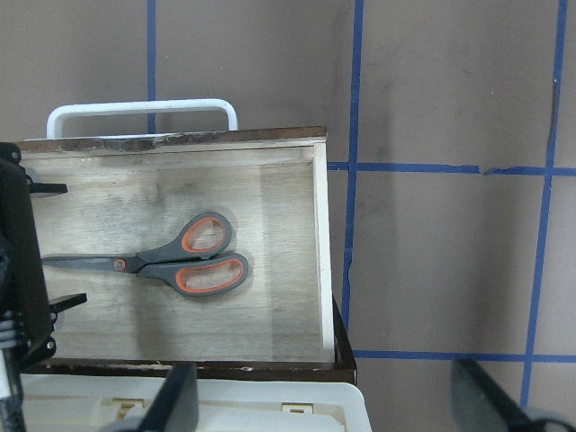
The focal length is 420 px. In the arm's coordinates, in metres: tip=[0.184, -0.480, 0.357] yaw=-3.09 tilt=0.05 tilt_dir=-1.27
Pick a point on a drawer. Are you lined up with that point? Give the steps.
Drawer: pixel (319, 252)
Going straight down, the gripper lands at: (306, 260)
Gap right in the image ≈ 0.011 m
Gap up in the image ≈ 0.014 m
Image right, in the arm's axes = (cos(yaw), sin(yaw)) = (cos(-3.09), sin(-3.09)) = (-0.999, -0.052)
Image up, in the arm's axes = (-sin(yaw), cos(yaw)) = (0.052, -0.999)
Move = gap right · image right + gap up · image up = 0.011 · (-0.999, -0.052) + 0.014 · (0.052, -0.999) = (-0.010, -0.015) m
Target = tip + move = (0.184, -0.480) + (-0.010, -0.015) = (0.174, -0.495) m
Distance to move = √((-0.010)² + (-0.015)²) = 0.018 m
Lined up (within 0.02 m)? 0.018 < 0.02, so yes
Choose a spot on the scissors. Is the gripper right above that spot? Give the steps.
Scissors: pixel (172, 266)
Going straight down, the gripper lands at: (306, 260)
Gap right in the image ≈ -0.127 m
Gap up in the image ≈ -0.002 m
Image right, in the arm's axes = (cos(yaw), sin(yaw)) = (cos(-3.09), sin(-3.09)) = (-0.999, -0.052)
Image up, in the arm's axes = (-sin(yaw), cos(yaw)) = (0.052, -0.999)
Move = gap right · image right + gap up · image up = -0.127 · (-0.999, -0.052) + (-0.002) · (0.052, -0.999) = (0.127, 0.009) m
Target = tip + move = (0.184, -0.480) + (0.127, 0.009) = (0.311, -0.471) m
Distance to move = √(0.127² + 0.009²) = 0.127 m
Lined up (within 0.02 m)? 0.127 ≥ 0.02, so no
